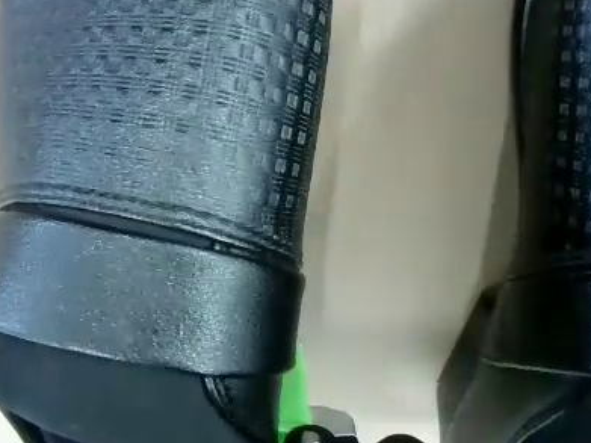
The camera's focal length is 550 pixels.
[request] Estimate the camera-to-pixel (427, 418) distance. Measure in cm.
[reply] 23.5 centimeters
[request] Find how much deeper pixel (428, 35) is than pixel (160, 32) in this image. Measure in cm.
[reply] 6.1 centimeters
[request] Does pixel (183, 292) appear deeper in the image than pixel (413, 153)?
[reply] no
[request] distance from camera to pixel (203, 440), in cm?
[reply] 8.9 centimeters
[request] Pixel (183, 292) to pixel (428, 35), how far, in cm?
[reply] 10.5 centimeters
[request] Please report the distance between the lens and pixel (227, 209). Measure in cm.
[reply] 9.1 centimeters
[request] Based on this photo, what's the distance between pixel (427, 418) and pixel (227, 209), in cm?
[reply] 18.5 centimeters
